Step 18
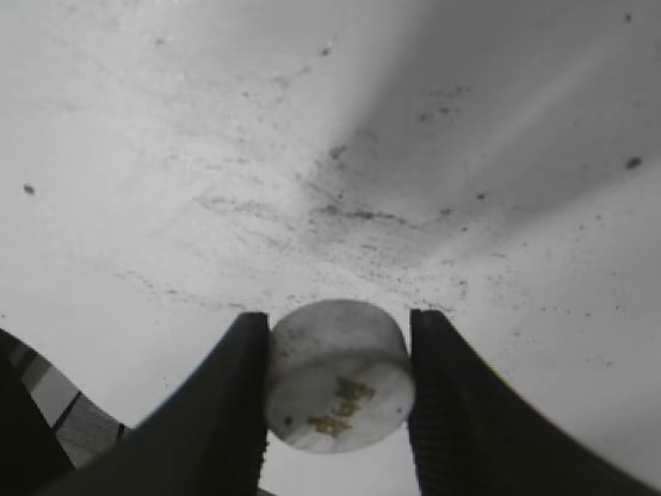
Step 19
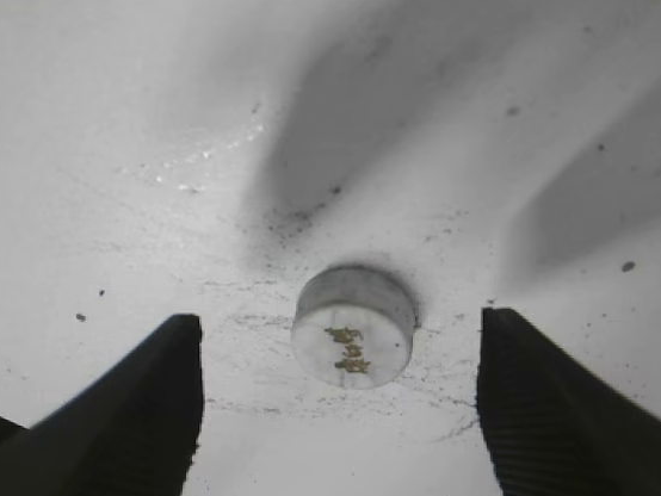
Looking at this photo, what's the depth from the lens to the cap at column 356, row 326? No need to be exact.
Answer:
5 inches
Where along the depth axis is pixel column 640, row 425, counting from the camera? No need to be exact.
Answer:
3 inches
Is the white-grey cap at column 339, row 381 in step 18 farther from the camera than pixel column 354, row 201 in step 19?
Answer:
no
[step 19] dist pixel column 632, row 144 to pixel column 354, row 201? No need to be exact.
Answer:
2 inches
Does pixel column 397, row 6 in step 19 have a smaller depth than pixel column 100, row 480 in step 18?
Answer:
no
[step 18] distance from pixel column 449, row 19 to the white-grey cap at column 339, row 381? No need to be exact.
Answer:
3 inches
